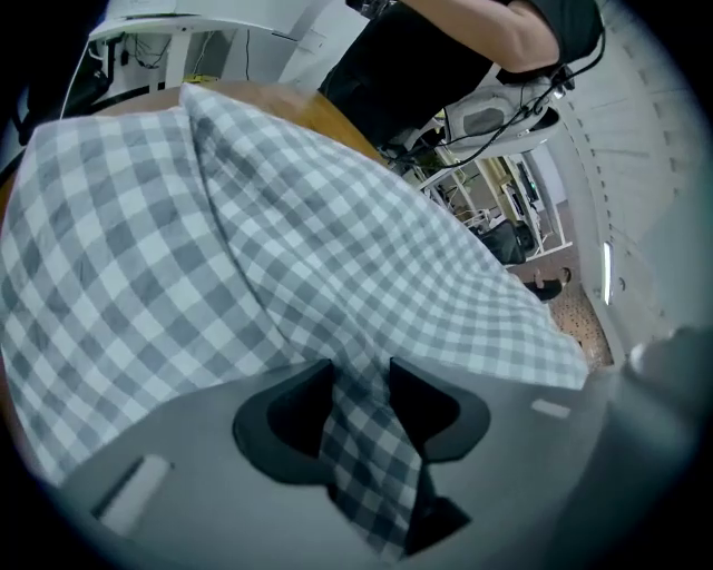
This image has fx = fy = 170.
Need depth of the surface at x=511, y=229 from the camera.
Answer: 140.2 centimeters.
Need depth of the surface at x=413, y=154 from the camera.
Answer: 130.9 centimeters.
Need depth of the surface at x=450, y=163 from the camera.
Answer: 143.1 centimeters.
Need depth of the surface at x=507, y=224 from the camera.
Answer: 141.9 centimeters.
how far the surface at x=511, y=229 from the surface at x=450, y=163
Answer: 97.3 centimeters.
